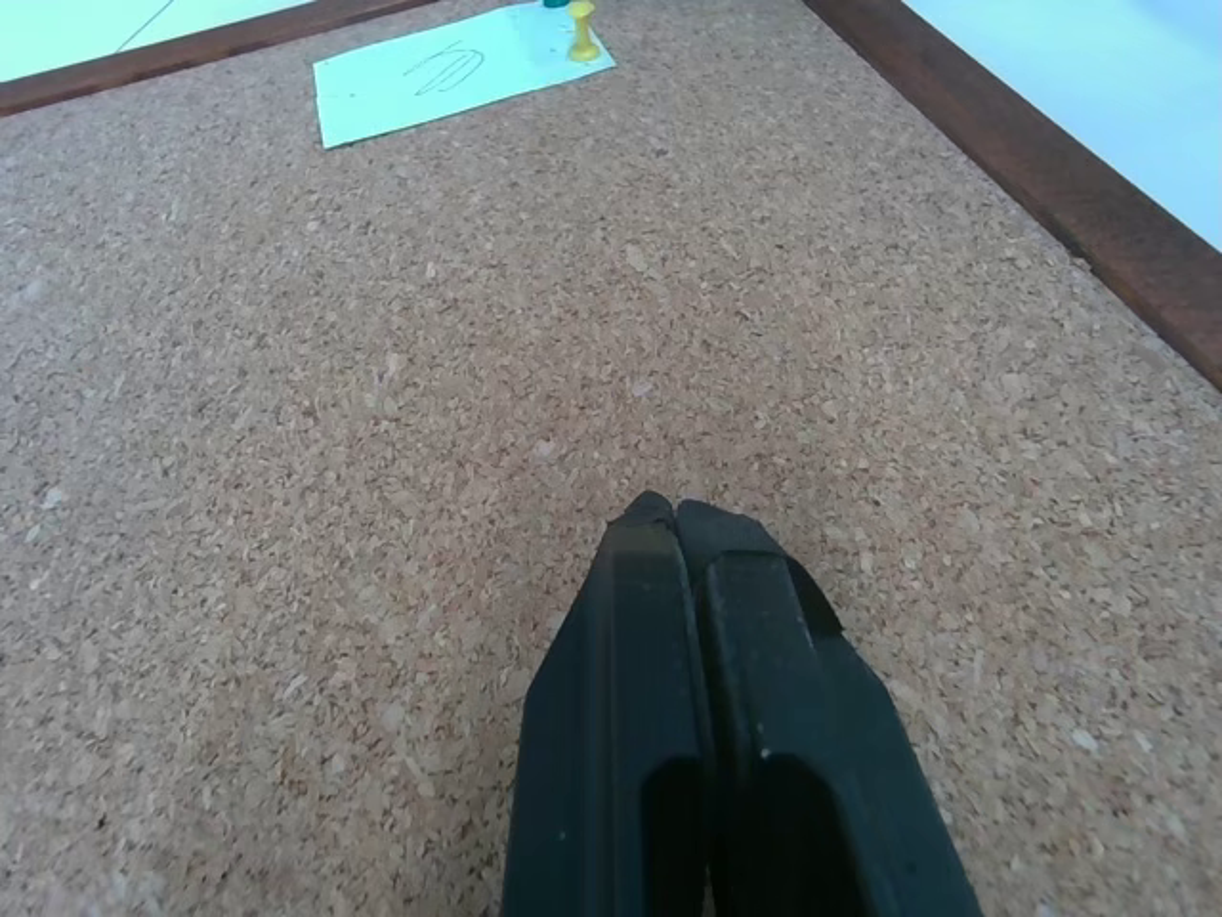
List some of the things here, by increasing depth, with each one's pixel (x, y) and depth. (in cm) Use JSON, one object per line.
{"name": "cork board", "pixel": [312, 459], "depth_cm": 12.3}
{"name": "light green paper note", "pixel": [497, 54], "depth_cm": 19.8}

